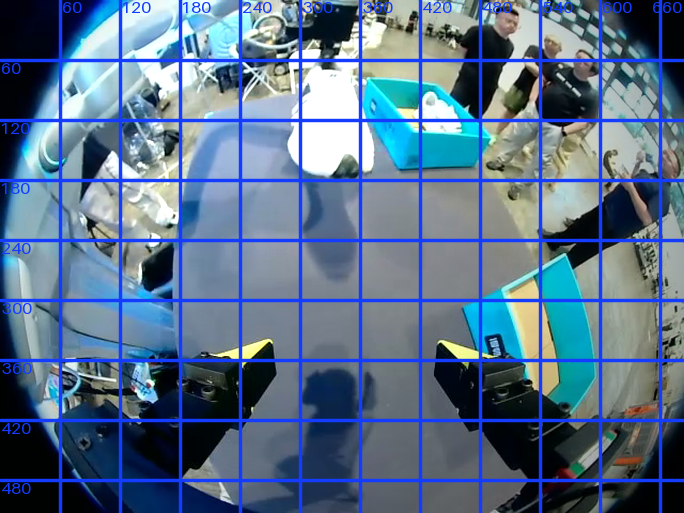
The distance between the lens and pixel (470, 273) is 50 cm.
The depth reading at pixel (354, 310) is 44 cm.
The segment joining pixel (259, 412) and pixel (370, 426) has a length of 22 cm.
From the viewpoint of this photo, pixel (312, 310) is 43 cm away.
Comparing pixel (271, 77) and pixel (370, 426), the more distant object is pixel (271, 77).
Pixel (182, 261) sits 43 cm from the camera.
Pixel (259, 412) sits 34 cm from the camera.
